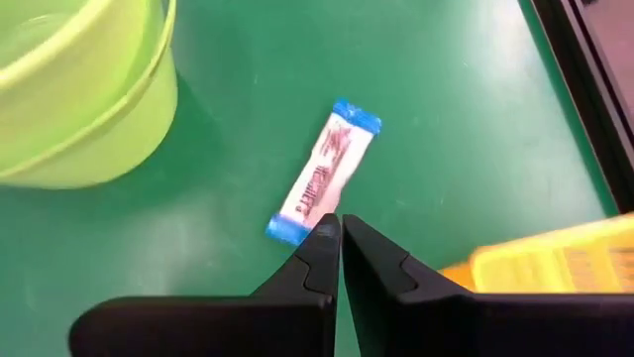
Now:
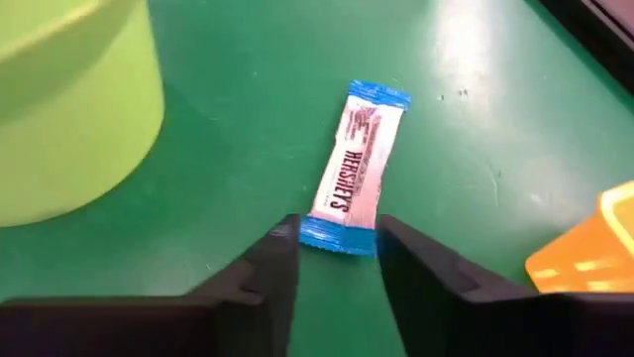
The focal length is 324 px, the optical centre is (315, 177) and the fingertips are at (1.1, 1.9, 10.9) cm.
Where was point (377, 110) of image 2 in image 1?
[351, 132]
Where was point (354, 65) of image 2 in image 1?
[346, 82]
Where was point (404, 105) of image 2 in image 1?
[376, 129]
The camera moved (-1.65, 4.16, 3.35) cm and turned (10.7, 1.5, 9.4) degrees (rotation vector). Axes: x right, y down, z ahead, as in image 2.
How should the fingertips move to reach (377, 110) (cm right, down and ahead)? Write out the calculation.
Match in image 1: (351, 132)
Lens distortion: small
With the camera's turn undone = (351, 132) rotated by (-10.7, -1.5, -9.4) degrees = (339, 188)
Parallax in y = 188 - 110 = 78 px
Pixels from centre = 188 - 177 = 11 px
Depth = (focal length × move down - pixels from centre × move ahead) / parallax = (324 × 4.16 - 11 × 3.35) / 78 = (1347.84 - 36.85) / 78 = 1310.99 / 78 = 16.8 cm
Right of the camera = (x - centre x) × depth / focal length = (377 - 315) × 16.8 / 324 = 3.2 cm
Down from the camera = (y - centre y) × depth / focal length = (110 - 177) × 16.8 / 324 = -3.5 cm
From the fingertips = (right, down, depth) - fingertips = (3.2, -3.5, 16.8) - (1.1, 1.9, 10.9) = (2.1, -5.4, 5.9) cm
Between the fingers? no
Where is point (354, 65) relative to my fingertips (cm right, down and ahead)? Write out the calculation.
Match in image 1: (346, 82)
Lens distortion: small
With the camera's turn undone = (346, 82) rotated by (-10.7, -1.5, -9.4) degrees = (326, 142)
Parallax in y = 142 - 65 = 77 px
Pixels from centre = 142 - 177 = -35 px
Depth = (focal length × move down - pixels from centre × move ahead) / parallax = (324 × 4.16 - (-35) × 3.35) / 77 = (1347.84 - (-117.25)) / 77 = 1465.09 / 77 = 19.0 cm
Right of the camera = (x - centre x) × depth / focal length = (354 - 315) × 19.0 / 324 = 2.3 cm
Down from the camera = (y - centre y) × depth / focal length = (65 - 177) × 19.0 / 324 = -6.6 cm
From the fingertips = (right, down, depth) - fingertips = (2.3, -6.6, 19.0) - (1.1, 1.9, 10.9) = (1.2, -8.5, 8.1) cm
Between the fingers? no
